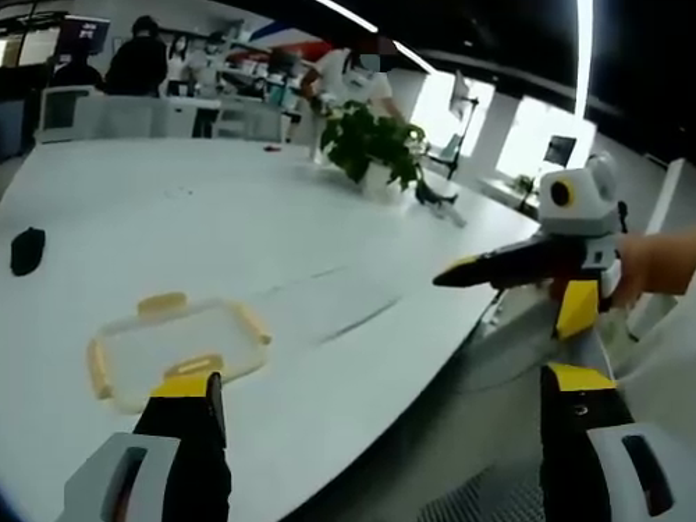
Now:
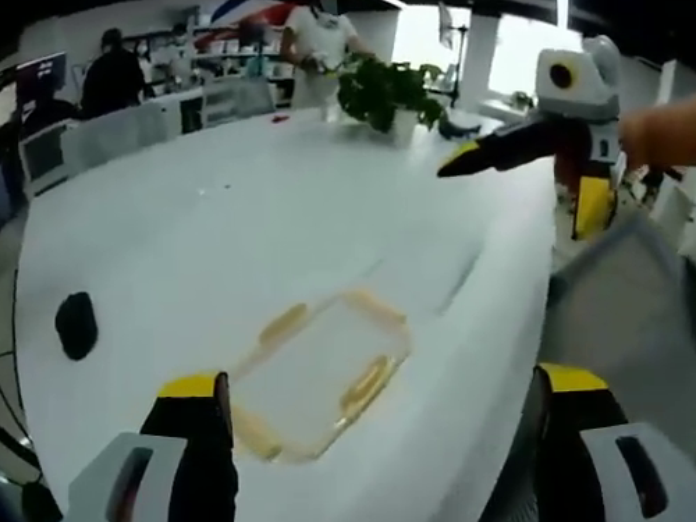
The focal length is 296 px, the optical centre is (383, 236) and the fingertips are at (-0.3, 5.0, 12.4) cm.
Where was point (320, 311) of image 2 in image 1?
[203, 309]
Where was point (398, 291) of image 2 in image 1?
[282, 316]
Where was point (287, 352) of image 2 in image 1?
[158, 330]
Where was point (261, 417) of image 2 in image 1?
[111, 365]
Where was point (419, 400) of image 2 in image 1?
[244, 408]
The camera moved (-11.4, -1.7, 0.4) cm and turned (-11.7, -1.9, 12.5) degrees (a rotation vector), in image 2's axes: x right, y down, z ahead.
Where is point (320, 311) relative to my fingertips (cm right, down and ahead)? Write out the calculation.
Match in image 1: (203, 309)
Lens distortion: too large to triangulate
Estimated depth ≈ 31.3 cm
Right of the camera ≈ -6.9 cm
Down from the camera ≈ 8.2 cm
Offset = (right, down, depth) - fingertips = (-6.9, 8.2, 31.3) - (-0.3, 5.0, 12.4) = (-6.6, 3.2, 18.9) cm
Would closing now pinch that exact spot? no
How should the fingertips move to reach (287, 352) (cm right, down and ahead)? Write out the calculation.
Match in image 1: (158, 330)
Lens distortion: too large to triangulate
Estimated depth ≈ 26.1 cm
Right of the camera ≈ -9.3 cm
Down from the camera ≈ 11.3 cm
Offset = (right, down, depth) - fingertips = (-9.3, 11.3, 26.1) - (-0.3, 5.0, 12.4) = (-9.0, 6.3, 13.7) cm
Would closing now pinch that exact spot? no
